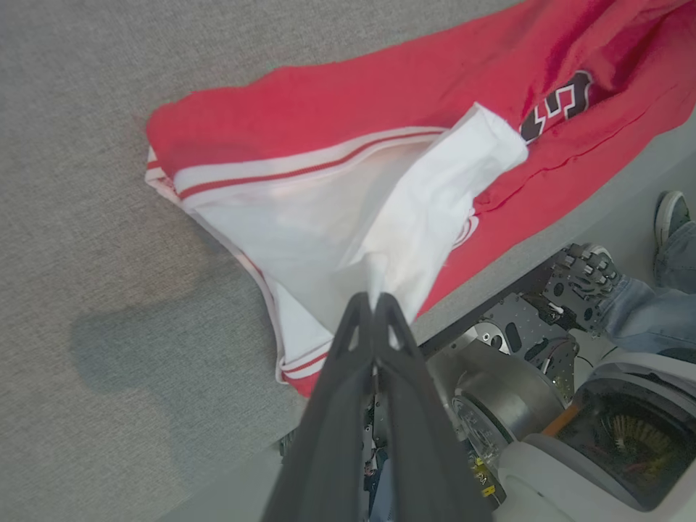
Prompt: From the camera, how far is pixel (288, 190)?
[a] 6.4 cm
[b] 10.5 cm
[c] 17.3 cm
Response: c

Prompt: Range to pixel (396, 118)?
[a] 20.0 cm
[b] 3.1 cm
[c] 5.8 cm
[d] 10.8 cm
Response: a

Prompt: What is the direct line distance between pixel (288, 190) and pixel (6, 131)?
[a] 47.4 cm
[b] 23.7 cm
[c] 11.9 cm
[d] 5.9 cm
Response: c

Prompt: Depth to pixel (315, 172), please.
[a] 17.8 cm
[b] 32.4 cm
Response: a

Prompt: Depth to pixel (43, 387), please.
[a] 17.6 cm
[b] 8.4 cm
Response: a

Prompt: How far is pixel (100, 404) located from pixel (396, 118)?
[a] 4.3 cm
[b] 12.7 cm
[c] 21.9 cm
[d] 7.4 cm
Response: c

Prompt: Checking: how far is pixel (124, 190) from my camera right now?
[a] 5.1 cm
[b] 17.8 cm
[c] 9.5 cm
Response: b

